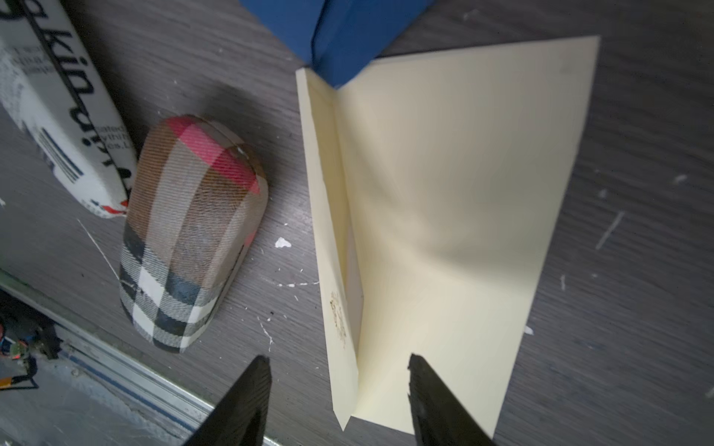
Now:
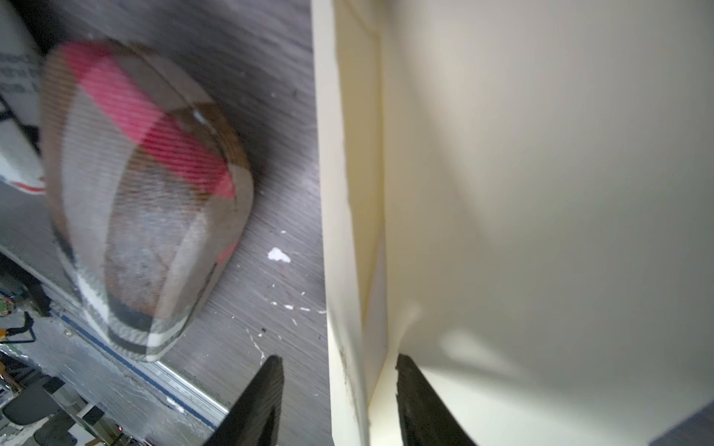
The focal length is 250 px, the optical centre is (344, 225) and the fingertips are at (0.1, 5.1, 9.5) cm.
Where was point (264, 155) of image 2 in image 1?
[272, 173]
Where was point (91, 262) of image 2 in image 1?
[162, 249]
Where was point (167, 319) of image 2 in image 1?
[209, 290]
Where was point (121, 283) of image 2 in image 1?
[183, 261]
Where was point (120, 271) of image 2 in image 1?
[184, 251]
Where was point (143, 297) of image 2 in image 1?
[197, 269]
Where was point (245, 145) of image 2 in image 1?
[262, 166]
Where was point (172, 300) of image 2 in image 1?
[216, 269]
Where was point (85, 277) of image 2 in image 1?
[149, 268]
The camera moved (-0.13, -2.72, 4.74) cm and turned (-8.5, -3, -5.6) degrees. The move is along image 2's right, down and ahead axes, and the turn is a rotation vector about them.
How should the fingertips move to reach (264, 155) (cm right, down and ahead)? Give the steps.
Same point in image 1: (272, 173)
Lens distortion: small, but non-square pixels can throw off triangulation
Estimated depth: about 8.0 cm
Right of the camera = (x - centre x) * depth / focal length = (264 - 344) * 8.0 / 250 = -2.6 cm
Down from the camera = (y - centre y) * depth / focal length = (155 - 225) * 8.0 / 250 = -2.2 cm
From the fingertips = (right, down, depth) - fingertips = (-2.6, -2.2, 8.0) - (0.1, 5.1, 9.5) = (-2.7, -7.3, -1.5) cm
Between the fingers? no
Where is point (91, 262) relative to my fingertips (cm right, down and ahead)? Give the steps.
Same point in image 1: (162, 249)
Lens distortion: small
With the camera's turn undone = (162, 249) rotated by (8.5, 3, 5.6) degrees = (181, 195)
Shift in x = 181 - 91 = 90 px
Pixels from centre = 181 - 344 = -163 px
Depth = (focal length * move right - pixels from centre * move ahead) / shift = (250 * (-0.13) - (-163) * 4.74) / 90 = (-32.5 - (-772.62)) / 90 = 740.12 / 90 = 8.2 cm
Right of the camera = (x - centre x) * depth / focal length = (91 - 344) * 8.2 / 250 = -8.3 cm
Down from the camera = (y - centre y) * depth / focal length = (262 - 225) * 8.2 / 250 = 1.2 cm
From the fingertips = (right, down, depth) - fingertips = (-8.3, 1.2, 8.2) - (0.1, 5.1, 9.5) = (-8.4, -3.9, -1.3) cm
Between the fingers? no
